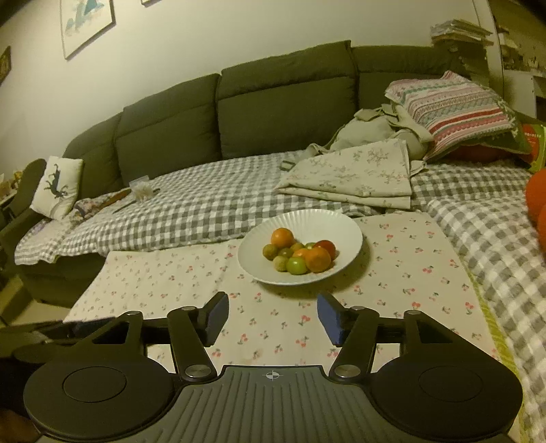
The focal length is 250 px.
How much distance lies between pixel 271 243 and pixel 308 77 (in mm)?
748

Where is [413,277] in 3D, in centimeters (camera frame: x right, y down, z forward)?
(20.4, 6.1, 33.0)

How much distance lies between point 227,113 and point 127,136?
561 mm

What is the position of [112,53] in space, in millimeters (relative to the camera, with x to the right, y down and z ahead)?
(-967, -1093, 995)

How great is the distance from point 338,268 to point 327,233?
11.9 centimetres

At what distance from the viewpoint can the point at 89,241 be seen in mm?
655

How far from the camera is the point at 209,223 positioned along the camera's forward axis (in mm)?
560

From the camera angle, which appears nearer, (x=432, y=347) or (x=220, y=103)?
(x=432, y=347)

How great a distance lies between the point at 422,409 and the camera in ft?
0.13

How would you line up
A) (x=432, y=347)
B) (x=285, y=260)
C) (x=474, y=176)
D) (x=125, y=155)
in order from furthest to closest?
1. (x=125, y=155)
2. (x=474, y=176)
3. (x=285, y=260)
4. (x=432, y=347)

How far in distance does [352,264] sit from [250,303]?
175 mm

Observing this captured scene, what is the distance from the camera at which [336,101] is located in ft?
2.72

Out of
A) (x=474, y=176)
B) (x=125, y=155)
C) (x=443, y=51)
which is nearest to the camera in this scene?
(x=474, y=176)

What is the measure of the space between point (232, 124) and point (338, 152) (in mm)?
525

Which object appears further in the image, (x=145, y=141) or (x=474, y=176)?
(x=145, y=141)

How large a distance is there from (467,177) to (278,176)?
0.50 metres

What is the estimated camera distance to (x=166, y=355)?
313 millimetres

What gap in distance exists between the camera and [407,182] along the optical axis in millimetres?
474

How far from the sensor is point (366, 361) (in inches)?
2.38

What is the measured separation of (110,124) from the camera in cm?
110.8

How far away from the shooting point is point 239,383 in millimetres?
54

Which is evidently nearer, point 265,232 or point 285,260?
point 285,260

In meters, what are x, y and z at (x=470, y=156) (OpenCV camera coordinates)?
(0.528, -0.213, 0.510)
